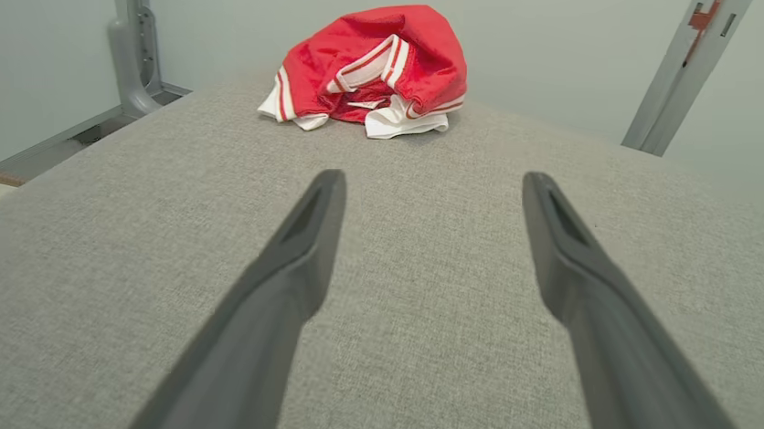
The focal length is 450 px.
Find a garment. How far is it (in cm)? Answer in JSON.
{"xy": [376, 72], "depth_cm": 40.9}
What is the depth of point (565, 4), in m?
0.70
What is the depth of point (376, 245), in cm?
27.4
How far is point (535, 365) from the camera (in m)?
0.23
